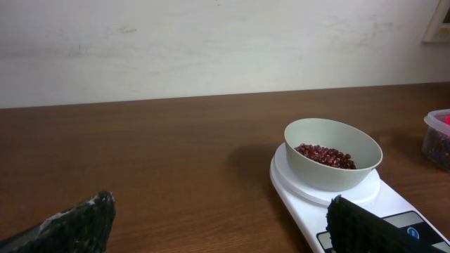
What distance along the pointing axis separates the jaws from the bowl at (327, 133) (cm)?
23.8 centimetres
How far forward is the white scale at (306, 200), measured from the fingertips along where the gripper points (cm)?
14.7 centimetres
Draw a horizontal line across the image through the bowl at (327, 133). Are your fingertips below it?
yes
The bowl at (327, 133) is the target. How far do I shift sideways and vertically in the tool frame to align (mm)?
156 millimetres right, 90 millimetres down
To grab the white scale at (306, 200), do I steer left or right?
right
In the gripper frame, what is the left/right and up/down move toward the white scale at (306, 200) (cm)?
10.3 centimetres right, 13.8 centimetres down
